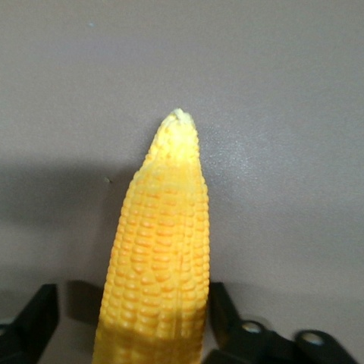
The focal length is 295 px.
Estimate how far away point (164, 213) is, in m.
0.118
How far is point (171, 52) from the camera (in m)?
0.148
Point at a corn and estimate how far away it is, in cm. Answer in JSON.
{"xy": [163, 228], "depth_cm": 11.7}
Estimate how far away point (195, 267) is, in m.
0.121
